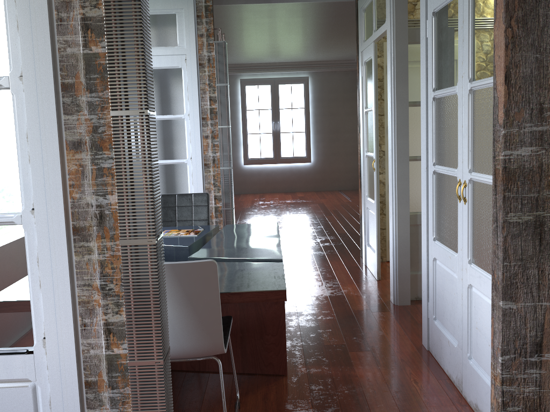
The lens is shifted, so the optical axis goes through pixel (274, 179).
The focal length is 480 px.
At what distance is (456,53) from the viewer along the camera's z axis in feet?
8.01

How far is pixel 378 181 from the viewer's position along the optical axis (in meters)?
4.36

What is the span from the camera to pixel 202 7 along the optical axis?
4.47 metres

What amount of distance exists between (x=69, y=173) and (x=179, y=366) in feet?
5.90

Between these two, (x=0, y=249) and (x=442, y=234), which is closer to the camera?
(x=0, y=249)

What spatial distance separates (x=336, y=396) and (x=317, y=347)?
585mm

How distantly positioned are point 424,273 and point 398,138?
44.2 inches

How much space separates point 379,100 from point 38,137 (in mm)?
3937

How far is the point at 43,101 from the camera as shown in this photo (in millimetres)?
1469

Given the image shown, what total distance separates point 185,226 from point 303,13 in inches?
149

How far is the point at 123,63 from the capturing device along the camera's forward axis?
1442 millimetres

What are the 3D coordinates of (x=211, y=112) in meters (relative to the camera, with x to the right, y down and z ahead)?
(-0.61, -0.64, 4.56)

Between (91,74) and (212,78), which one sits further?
(212,78)

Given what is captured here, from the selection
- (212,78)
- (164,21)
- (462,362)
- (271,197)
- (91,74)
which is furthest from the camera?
(271,197)

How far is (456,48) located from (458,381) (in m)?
1.75

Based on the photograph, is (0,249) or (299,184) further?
(299,184)

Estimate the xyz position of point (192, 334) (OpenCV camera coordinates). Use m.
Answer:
(-0.34, 0.64, 1.97)

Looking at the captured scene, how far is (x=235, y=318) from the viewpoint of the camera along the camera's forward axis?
277 centimetres

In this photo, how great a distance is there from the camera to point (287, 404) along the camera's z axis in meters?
2.48

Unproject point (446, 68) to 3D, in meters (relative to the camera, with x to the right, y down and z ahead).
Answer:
(0.93, -0.60, 2.58)

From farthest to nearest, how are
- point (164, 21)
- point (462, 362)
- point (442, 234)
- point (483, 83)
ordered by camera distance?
point (164, 21) > point (442, 234) > point (462, 362) > point (483, 83)

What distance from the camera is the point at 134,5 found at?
142 cm

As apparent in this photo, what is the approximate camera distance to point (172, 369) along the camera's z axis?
2872 mm
